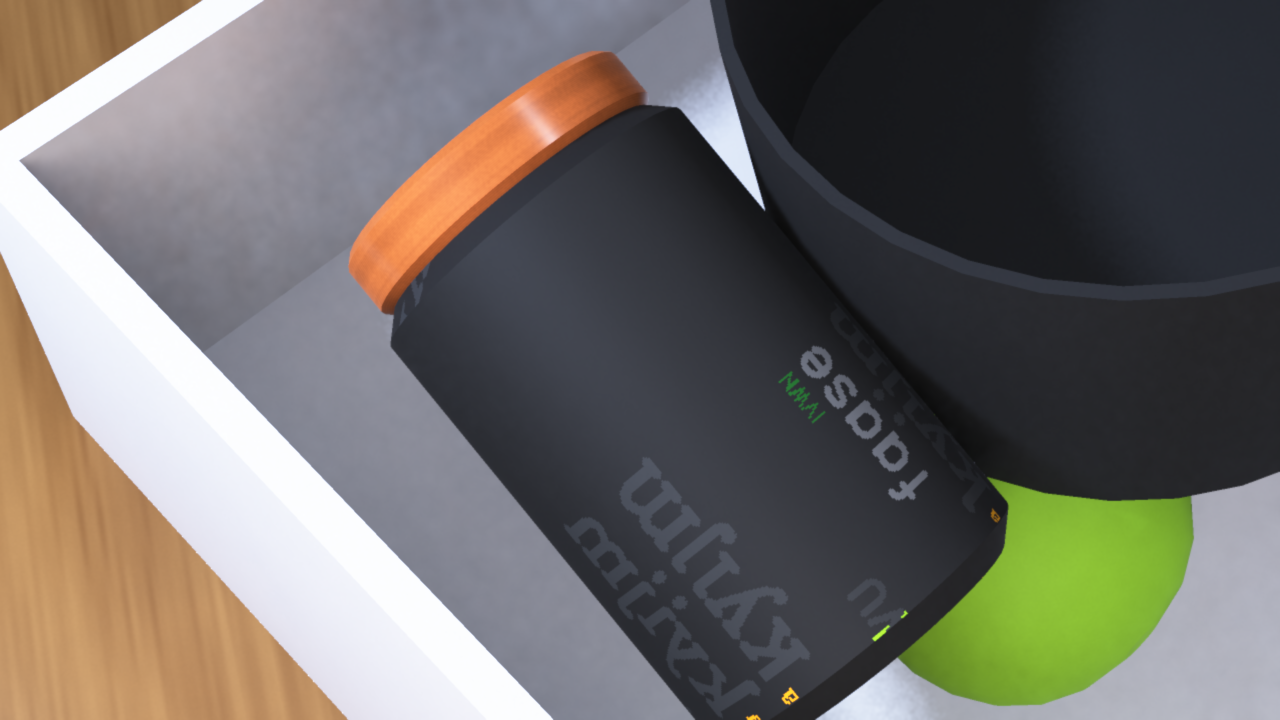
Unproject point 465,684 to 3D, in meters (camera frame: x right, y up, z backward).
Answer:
(-0.034, -0.063, -0.397)

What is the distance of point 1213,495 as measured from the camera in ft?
1.82

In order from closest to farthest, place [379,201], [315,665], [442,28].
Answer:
[315,665] → [442,28] → [379,201]

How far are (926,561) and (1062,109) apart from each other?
0.15 meters

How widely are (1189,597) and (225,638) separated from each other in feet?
0.82

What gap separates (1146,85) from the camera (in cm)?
49.9

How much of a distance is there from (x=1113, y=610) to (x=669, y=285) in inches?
5.49

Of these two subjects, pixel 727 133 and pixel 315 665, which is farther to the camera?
pixel 727 133

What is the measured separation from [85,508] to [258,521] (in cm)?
11.7

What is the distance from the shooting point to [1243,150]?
1.593ft

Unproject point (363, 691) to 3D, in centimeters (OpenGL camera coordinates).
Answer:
(-6.4, -7.7, -47.8)

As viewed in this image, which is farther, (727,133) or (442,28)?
(727,133)

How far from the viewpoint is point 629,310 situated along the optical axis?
399 millimetres

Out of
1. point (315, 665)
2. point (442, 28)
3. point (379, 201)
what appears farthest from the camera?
point (379, 201)

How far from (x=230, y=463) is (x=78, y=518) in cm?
13.0

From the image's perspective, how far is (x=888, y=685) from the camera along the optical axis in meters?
0.52

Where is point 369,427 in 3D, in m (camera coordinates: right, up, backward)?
(-0.073, -0.018, -0.557)

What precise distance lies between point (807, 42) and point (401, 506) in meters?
0.16

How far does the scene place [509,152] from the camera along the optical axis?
40.4 centimetres

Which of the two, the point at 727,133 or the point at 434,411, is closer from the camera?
the point at 434,411

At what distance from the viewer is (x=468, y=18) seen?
550mm

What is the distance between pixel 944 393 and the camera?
43.4 centimetres

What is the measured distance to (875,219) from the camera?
388 millimetres
